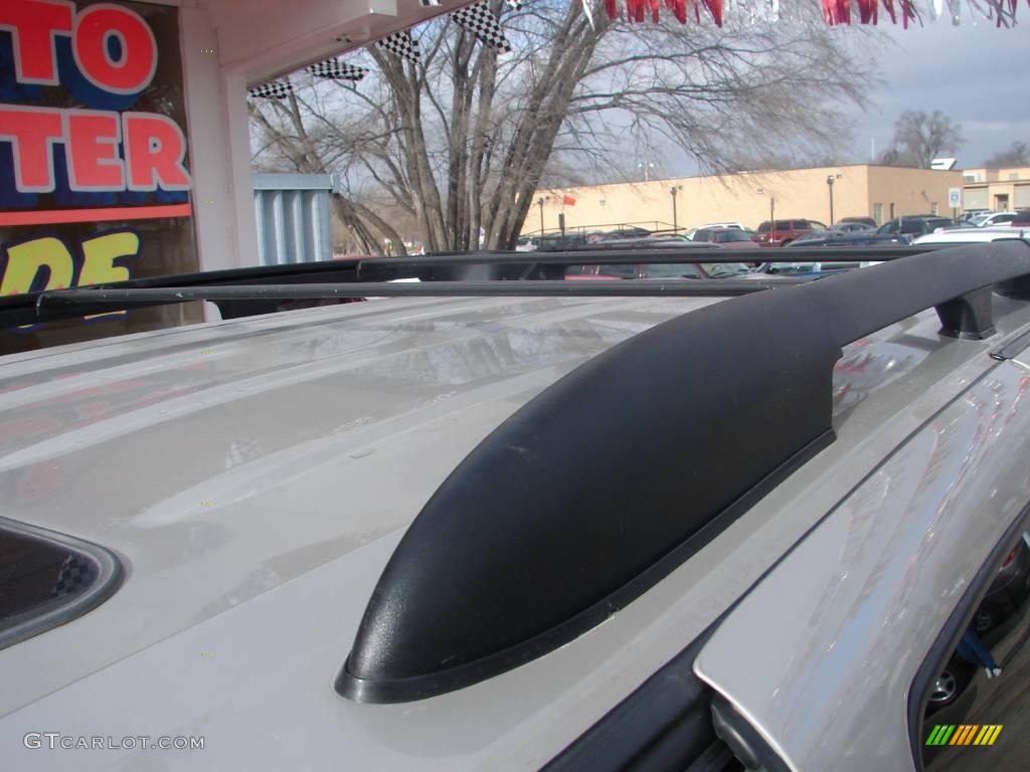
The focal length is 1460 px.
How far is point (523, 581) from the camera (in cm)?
152.5
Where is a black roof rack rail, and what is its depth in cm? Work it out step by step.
Pixel: (654, 256)
Edge pixels: (361, 260), (938, 248)
Size in pixels = sqrt((938 - 361)^2 + (260 - 248)^2) = 577 px
Real size: about 91.1 cm
Depth = focal length * real size / size in pixels = 1460 * 91.1 / 577 = 230.5 cm
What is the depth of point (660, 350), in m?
1.607
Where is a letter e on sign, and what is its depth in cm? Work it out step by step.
Pixel: (94, 151)
Edge pixels: (89, 111), (99, 189)
Size in pixels = sqrt((99 - 89)^2 + (189 - 111)^2) = 79 px
Real size: about 22.8 cm
Depth = focal length * real size / size in pixels = 1460 * 22.8 / 79 = 421.4 cm
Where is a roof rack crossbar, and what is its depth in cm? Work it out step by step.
Pixel: (433, 288)
Edge pixels: (37, 301), (804, 282)
Size in pixels = sqrt((804 - 37)^2 + (301 - 282)^2) = 767 px
Real size: about 104.2 cm
Depth = focal length * real size / size in pixels = 1460 * 104.2 / 767 = 198.3 cm
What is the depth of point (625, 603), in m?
1.563
